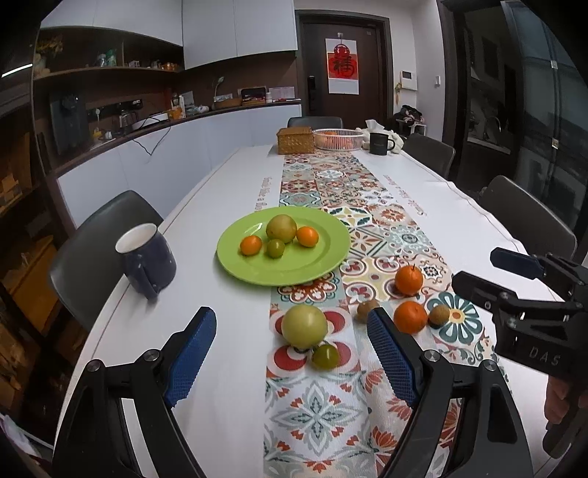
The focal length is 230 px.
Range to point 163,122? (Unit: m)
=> 1.12
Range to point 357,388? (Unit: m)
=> 0.19
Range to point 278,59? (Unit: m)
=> 1.59
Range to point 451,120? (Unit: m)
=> 1.32
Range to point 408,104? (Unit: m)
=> 1.78
